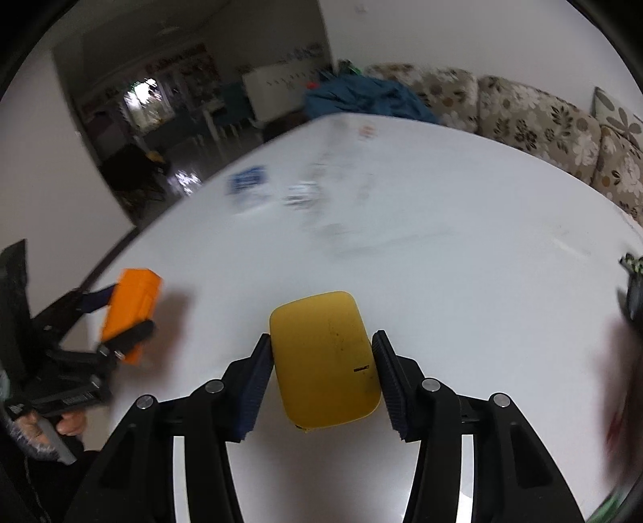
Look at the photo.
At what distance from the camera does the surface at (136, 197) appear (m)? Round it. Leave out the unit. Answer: 2.17
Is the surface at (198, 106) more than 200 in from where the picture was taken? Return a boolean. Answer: false
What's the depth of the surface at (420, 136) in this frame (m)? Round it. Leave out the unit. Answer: 0.41
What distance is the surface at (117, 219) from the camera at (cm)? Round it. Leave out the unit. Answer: 174
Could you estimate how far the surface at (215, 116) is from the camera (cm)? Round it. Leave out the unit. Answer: 293
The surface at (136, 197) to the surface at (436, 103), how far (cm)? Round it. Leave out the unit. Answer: 303
